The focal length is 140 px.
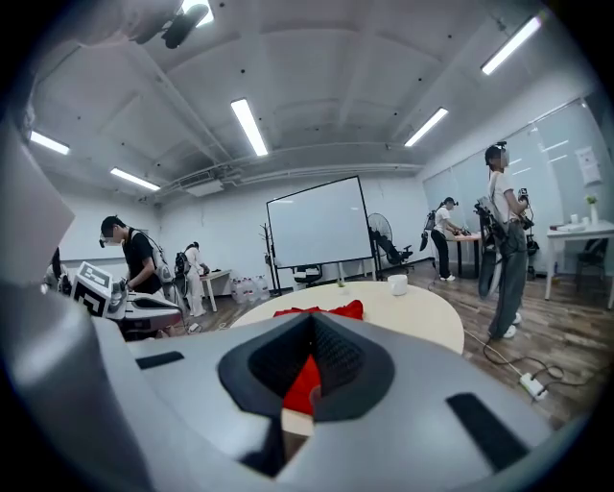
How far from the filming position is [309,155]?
3.46m

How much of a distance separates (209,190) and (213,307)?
281.8cm

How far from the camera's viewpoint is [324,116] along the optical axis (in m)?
2.58

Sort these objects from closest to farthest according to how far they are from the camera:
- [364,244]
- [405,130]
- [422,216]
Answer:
[364,244], [405,130], [422,216]

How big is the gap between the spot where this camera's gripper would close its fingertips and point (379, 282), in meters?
0.96

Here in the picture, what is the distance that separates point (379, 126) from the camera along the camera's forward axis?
2928 millimetres

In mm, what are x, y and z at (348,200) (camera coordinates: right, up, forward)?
(388, 448, 1495)

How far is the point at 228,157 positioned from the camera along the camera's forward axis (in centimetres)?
284.4

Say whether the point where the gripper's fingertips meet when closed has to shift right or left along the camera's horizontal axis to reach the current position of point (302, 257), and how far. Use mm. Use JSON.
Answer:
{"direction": "left", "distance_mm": 111}

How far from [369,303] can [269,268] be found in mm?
3119

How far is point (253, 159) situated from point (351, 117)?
2488mm

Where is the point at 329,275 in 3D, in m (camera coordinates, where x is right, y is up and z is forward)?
(0.429, -0.838, 3.575)

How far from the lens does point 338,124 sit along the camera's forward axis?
2.74 metres

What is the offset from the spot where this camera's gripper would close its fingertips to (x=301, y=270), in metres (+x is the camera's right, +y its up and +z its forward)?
(-0.228, -0.565, 2.992)

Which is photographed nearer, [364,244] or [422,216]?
[364,244]

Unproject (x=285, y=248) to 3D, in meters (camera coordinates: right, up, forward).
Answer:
(-0.339, -0.079, 1.784)

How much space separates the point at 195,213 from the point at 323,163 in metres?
3.85

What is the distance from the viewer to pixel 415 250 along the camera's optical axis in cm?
362.0

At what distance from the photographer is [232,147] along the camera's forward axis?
9.088ft

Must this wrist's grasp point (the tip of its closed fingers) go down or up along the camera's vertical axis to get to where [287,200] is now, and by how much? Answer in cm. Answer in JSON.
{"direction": "up", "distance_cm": 57.0}

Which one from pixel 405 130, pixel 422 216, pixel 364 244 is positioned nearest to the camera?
pixel 364 244

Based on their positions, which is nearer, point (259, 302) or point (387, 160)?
point (259, 302)

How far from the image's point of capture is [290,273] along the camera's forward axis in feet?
11.35

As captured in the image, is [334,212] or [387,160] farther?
[387,160]

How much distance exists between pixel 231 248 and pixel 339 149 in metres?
3.88

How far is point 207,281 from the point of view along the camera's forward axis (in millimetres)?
2473

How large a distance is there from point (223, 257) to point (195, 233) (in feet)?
3.78
